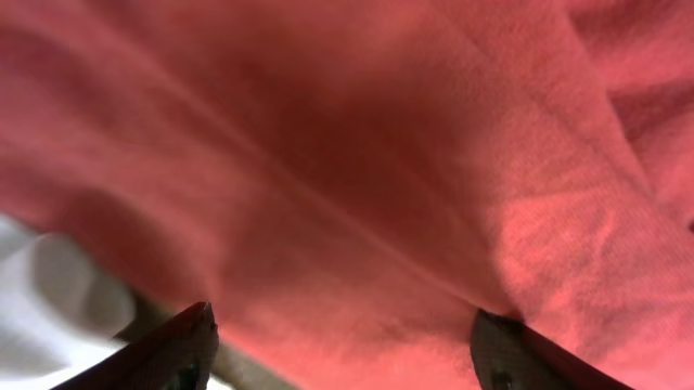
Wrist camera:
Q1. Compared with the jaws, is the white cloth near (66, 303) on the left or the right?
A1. left

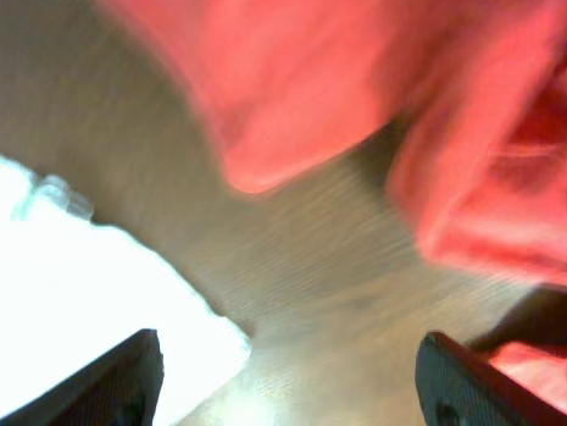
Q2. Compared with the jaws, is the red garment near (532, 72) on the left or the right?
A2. right

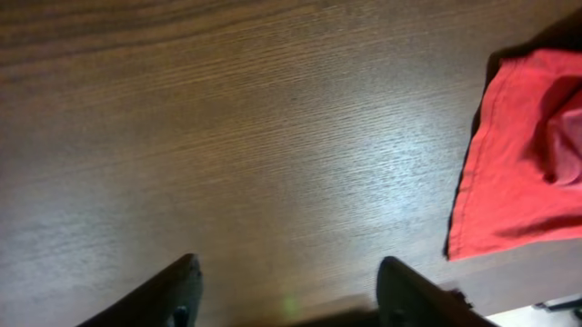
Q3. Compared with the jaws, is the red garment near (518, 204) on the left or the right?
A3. right

